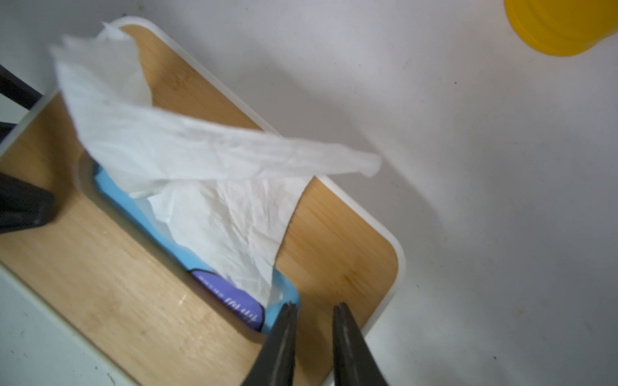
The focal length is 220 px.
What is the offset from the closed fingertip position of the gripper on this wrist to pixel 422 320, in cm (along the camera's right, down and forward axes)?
(8.4, 3.9, 6.8)

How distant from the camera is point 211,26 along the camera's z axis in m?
0.171

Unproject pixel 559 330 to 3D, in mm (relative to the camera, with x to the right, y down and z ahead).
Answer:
(190, 99, 165)

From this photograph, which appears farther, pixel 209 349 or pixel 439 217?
pixel 439 217

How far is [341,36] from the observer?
173mm

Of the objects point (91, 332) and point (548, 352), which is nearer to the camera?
point (91, 332)

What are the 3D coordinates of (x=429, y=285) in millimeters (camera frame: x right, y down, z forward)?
(90, 66, 164)

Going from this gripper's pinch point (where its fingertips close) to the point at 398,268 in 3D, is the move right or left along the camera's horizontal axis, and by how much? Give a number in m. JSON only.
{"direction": "right", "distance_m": 0.037}

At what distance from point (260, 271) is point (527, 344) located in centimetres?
21.3

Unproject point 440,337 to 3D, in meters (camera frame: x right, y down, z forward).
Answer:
(0.097, 0.102, 0.162)

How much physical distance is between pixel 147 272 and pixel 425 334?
0.183 meters

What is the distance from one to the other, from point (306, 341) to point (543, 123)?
23.4 cm

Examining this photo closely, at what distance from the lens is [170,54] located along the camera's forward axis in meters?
0.095

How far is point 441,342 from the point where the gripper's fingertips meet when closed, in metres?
0.130

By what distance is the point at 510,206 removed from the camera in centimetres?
16.9

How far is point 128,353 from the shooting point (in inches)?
3.63

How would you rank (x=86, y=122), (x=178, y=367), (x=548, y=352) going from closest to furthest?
1. (x=86, y=122)
2. (x=178, y=367)
3. (x=548, y=352)

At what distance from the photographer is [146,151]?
7.8 centimetres

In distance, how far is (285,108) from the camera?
0.168 metres

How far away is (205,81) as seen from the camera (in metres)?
0.093

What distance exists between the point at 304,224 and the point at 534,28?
238 mm

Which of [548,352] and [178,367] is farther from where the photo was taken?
[548,352]

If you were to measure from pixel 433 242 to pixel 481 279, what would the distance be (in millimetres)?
45

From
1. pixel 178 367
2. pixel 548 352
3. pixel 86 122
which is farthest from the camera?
pixel 548 352

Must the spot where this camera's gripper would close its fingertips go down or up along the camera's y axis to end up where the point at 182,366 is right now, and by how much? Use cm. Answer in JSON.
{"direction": "down", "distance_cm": 1.9}

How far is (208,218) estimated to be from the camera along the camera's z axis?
3.51 inches

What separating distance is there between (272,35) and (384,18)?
0.299ft
